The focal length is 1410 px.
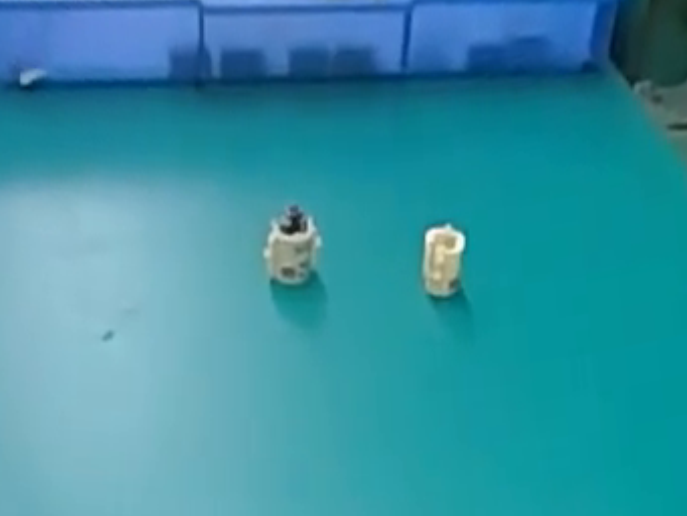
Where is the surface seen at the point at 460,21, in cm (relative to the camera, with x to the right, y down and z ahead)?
(5.1, -10.4, 61.5)

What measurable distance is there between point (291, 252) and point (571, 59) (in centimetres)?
20.4

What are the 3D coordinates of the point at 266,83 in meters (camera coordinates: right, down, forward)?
(-0.035, -0.080, 0.647)

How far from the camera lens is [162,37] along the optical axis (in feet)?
1.993

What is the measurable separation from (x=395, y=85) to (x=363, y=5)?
5.5 centimetres

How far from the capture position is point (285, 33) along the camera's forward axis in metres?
0.617

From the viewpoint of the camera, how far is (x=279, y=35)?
61.5cm

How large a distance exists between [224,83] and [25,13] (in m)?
0.095

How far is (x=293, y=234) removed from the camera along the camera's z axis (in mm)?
503

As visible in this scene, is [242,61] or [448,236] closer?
[448,236]

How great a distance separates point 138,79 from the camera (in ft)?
2.067

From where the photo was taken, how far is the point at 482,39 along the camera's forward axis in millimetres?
630

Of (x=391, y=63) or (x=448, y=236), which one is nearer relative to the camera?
(x=448, y=236)

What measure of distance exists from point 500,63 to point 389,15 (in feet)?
0.212

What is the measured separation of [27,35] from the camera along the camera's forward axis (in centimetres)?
60.0

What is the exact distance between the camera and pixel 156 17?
1.953 feet

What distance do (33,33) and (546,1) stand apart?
0.731 ft

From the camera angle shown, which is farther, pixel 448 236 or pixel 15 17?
pixel 15 17

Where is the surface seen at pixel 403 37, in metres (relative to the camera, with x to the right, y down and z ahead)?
(0.027, -0.099, 0.630)

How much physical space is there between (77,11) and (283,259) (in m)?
0.157

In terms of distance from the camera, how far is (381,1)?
60.3cm
